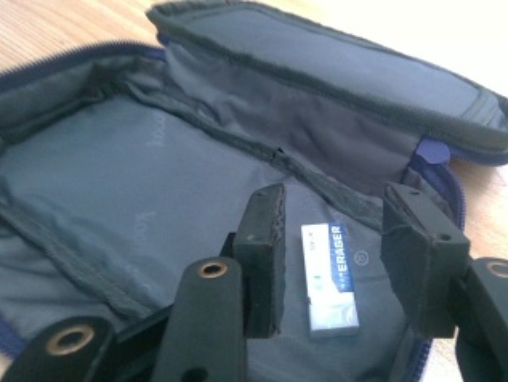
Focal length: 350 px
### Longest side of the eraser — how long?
I'd say 0.044 m.

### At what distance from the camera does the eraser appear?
That's 0.132 m.

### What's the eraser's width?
Approximately 0.017 m.

